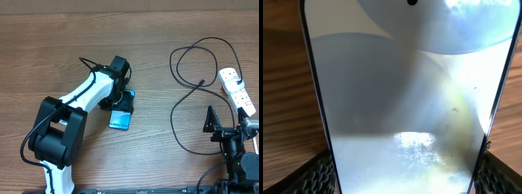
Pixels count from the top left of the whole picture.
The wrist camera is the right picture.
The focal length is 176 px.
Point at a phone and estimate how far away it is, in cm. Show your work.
Pixel: (408, 97)
Edge pixels: (317, 97), (500, 97)
Size in the image = 500 - 317 = 183 px
Real size ~ 7.6 cm
Depth = focal length * real size / size in the image = 176 * 7.6 / 183 = 7.3 cm
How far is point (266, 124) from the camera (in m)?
0.08
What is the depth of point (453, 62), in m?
0.07
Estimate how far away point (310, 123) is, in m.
0.09
